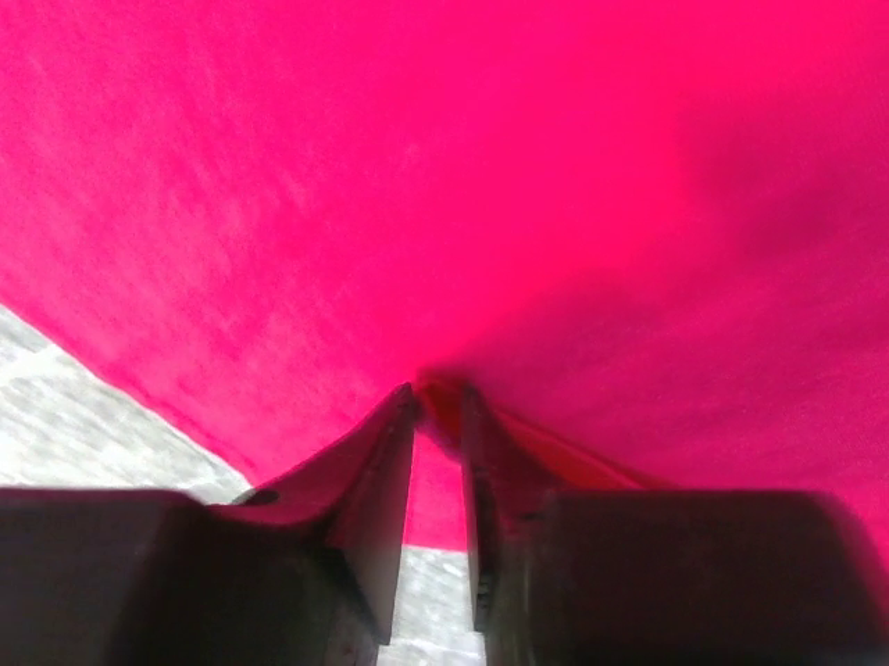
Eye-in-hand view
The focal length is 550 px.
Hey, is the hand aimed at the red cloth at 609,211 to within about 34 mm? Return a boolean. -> false
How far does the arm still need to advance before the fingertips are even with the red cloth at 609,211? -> 0.6 cm in the pointing direction.
